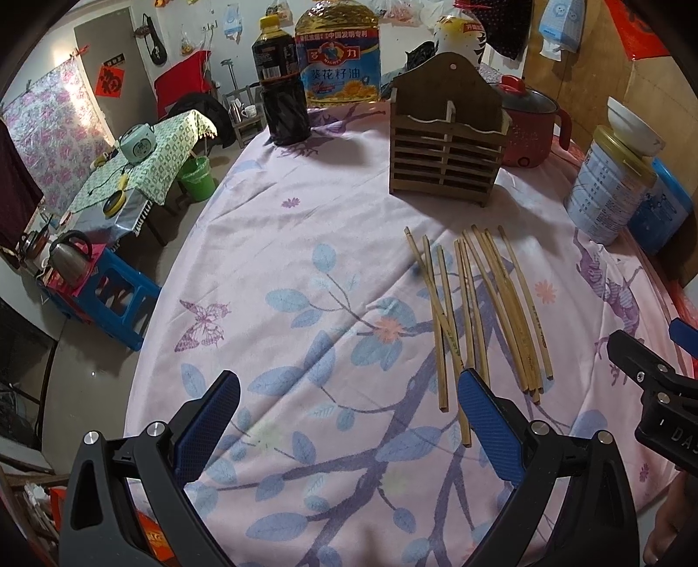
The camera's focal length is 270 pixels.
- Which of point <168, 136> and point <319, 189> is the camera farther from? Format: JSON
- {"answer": "point <168, 136>"}
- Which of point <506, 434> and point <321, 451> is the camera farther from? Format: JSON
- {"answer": "point <321, 451>"}
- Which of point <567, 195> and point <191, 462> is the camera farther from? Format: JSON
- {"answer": "point <567, 195>"}
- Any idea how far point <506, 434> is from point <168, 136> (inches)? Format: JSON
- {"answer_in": 73.7}
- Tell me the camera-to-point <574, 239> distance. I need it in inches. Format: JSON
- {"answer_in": 11.9}
